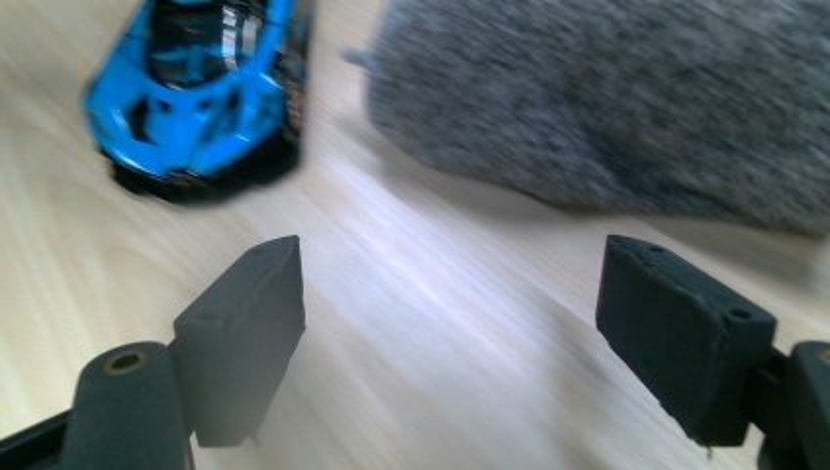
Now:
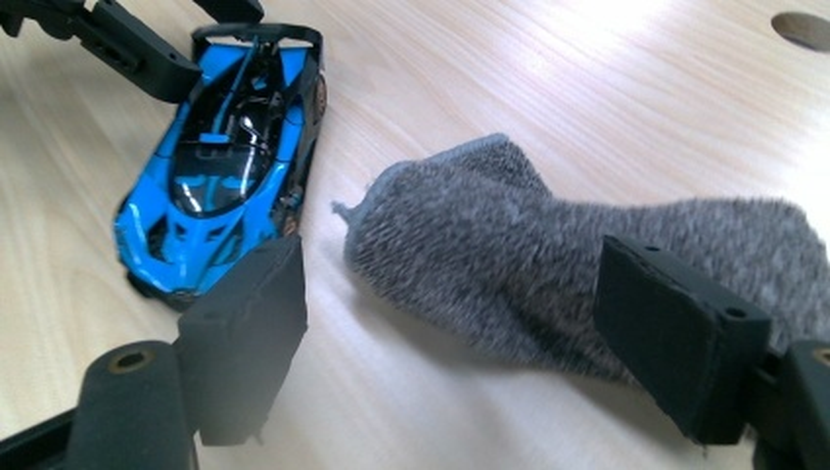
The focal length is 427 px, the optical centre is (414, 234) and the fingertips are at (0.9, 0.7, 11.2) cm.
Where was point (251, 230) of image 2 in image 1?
[250, 95]
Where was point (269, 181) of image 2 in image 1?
[263, 45]
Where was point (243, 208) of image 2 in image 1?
[237, 77]
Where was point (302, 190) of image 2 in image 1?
[303, 60]
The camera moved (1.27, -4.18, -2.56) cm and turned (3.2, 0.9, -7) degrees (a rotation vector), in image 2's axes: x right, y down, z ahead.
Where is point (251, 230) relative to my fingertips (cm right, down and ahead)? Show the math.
In image 1: (250, 95)
Lens distortion: small
With the camera's turn undone = (250, 95) rotated by (-3.2, -0.9, 7) degrees = (262, 101)
Parallax in y = 101 − 230 = -129 px
Pixels from centre = 101 − 234 = -133 px
Depth = (focal length × move down − pixels from centre × move ahead) ÷ parallax = (427 × (-4.18) − (-133) × (-2.56)) ÷ (-129) = (-1784.86 − 340.48) ÷ (-129) = -2125.34 ÷ (-129) = 16.5 cm
Right of the camera = (x − centre x) × depth ÷ focal length = (251 − 414) × 16.5 ÷ 427 = -6.3 cm
Down from the camera = (y − centre y) × depth ÷ focal length = (230 − 234) × 16.5 ÷ 427 = -0.2 cm
From the fingertips = (right, down, depth) − fingertips = (-6.3, -0.2, 16.5) − (0.9, 0.7, 11.2) = (-7.2, -0.9, 5.3) cm
Between the fingers? no
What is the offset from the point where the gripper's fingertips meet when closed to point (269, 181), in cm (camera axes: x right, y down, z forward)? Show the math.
In image 1: (263, 45)
Lens distortion: small
With the camera's turn undone = (263, 45) rotated by (-3.2, -0.9, 7) degrees = (281, 55)
Parallax in y = 55 − 181 = -126 px
Pixels from centre = 55 − 234 = -179 px
Depth = (focal length × move down − pixels from centre × move ahead) ÷ parallax = (427 × (-4.18) − (-179) × (-2.56)) ÷ (-126) = (-1784.86 − 458.24) ÷ (-126) = -2243.1 ÷ (-126) = 17.8 cm
Right of the camera = (x − centre x) × depth ÷ focal length = (269 − 414) × 17.8 ÷ 427 = -6.0 cm
Down from the camera = (y − centre y) × depth ÷ focal length = (181 − 234) × 17.8 ÷ 427 = -2.2 cm
From the fingertips = (right, down, depth) − fingertips = (-6.0, -2.2, 17.8) − (0.9, 0.7, 11.2) = (-6.9, -2.9, 6.6) cm
Between the fingers? no
